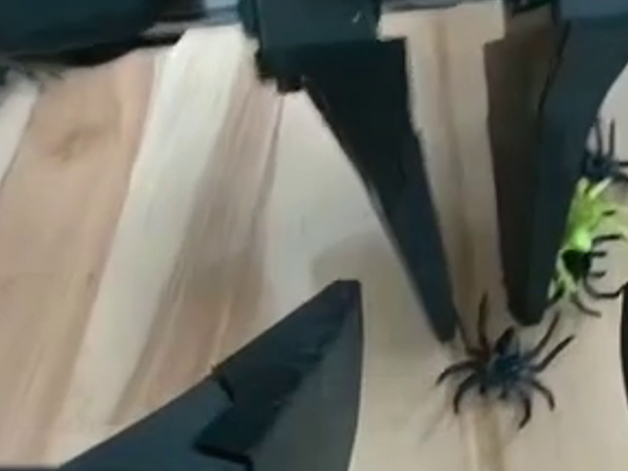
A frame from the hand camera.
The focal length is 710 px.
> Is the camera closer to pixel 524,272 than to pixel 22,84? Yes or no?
yes
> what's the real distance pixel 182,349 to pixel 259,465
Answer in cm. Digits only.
13
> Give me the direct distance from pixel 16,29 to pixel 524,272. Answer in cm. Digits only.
11
